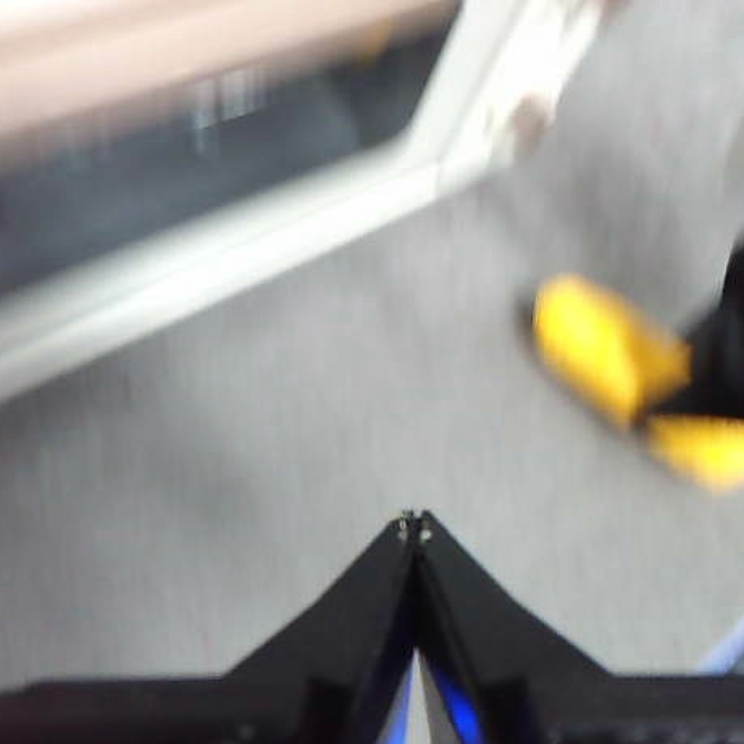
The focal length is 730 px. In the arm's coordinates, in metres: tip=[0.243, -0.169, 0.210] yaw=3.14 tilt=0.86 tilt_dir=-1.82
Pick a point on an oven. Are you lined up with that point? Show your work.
Oven: pixel (128, 276)
Going straight down, the gripper lands at: (285, 679)
Error right in the image ≈ -0.076 m
Error up in the image ≈ 0.135 m
Image right, in the arm's axes = (cos(yaw), sin(yaw)) = (cos(3.14), sin(3.14)) = (-1.000, 0.002)
Image up, in the arm's axes = (-sin(yaw), cos(yaw)) = (-0.002, -1.000)
Move = error right · image right + error up · image up = -0.076 · (-1.000, 0.002) + 0.135 · (-0.002, -1.000) = (0.076, -0.135) m
New position = tip + move = (0.243, -0.169) + (0.076, -0.135) = (0.319, -0.304) m
Length of the move = √(0.076² + (-0.135)²) = 0.155 m
Lined up (within 0.02 m)? 0.155 ≥ 0.02, so no
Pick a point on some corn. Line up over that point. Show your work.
Corn: pixel (596, 347)
Going straight down, the gripper lands at: (285, 679)
Error right in the image ≈ 0.143 m
Error up in the image ≈ 0.157 m
Image right, in the arm's axes = (cos(yaw), sin(yaw)) = (cos(3.14), sin(3.14)) = (-1.000, 0.002)
Image up, in the arm's axes = (-sin(yaw), cos(yaw)) = (-0.002, -1.000)
Move = error right · image right + error up · image up = 0.143 · (-1.000, 0.002) + 0.157 · (-0.002, -1.000) = (-0.143, -0.157) m
New position = tip + move = (0.243, -0.169) + (-0.143, -0.157) = (0.100, -0.326) m
Length of the move = √((-0.143)² + (-0.157)²) = 0.212 m
Lined up to begin with (within 0.02 m)? 0.212 ≥ 0.02, so no
